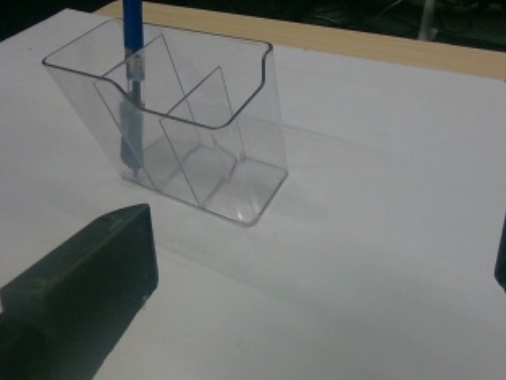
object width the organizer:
0.134 m
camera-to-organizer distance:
0.202 m
